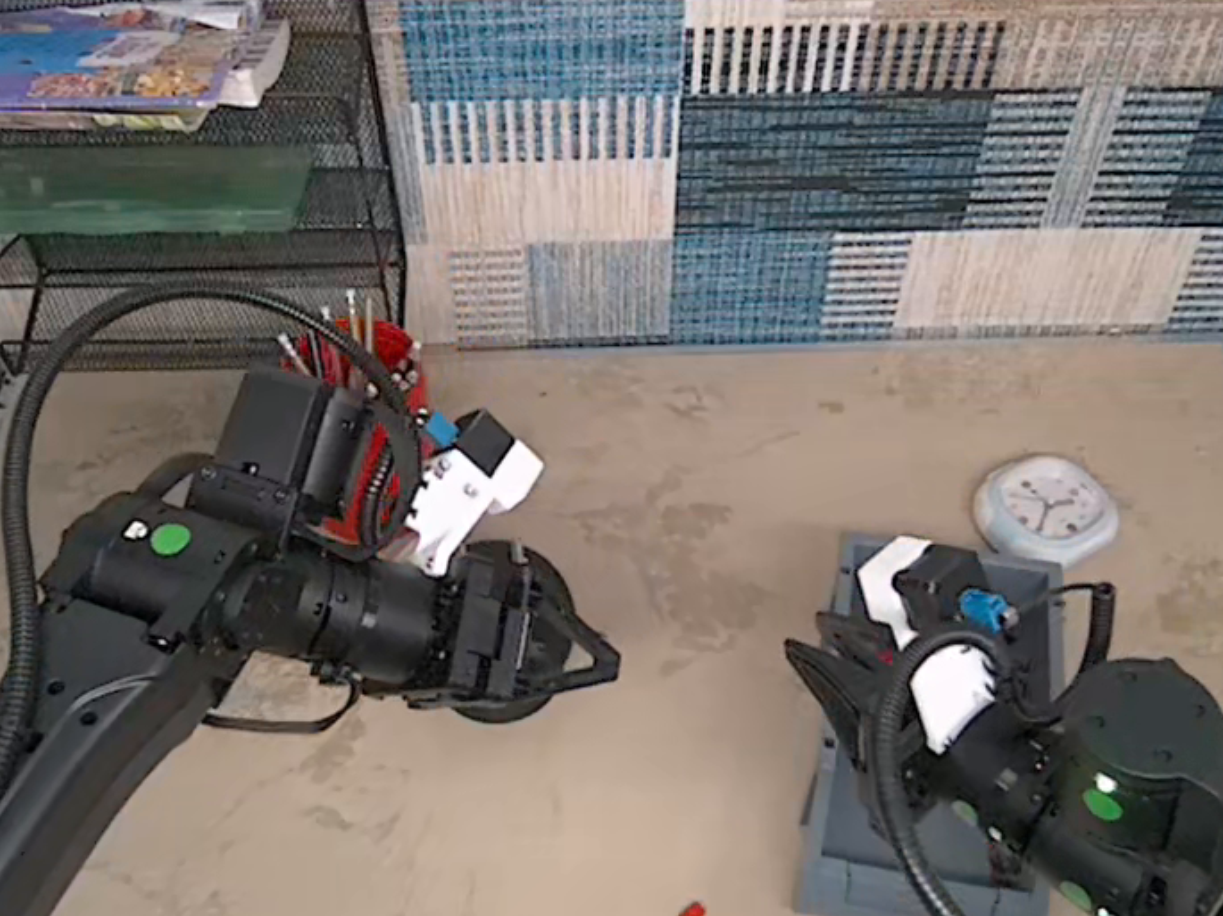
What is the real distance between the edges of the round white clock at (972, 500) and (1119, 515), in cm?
11.6
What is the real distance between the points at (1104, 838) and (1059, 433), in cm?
70.5
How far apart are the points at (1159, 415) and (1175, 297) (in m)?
0.126
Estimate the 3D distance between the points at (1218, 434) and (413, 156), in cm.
72.7
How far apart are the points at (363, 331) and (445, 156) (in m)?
0.176
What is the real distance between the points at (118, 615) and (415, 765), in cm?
50.0
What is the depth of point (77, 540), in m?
0.533
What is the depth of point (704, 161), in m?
1.124
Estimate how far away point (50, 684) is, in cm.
49.1
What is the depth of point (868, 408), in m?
1.199
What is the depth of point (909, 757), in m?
0.604
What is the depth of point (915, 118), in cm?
109.3
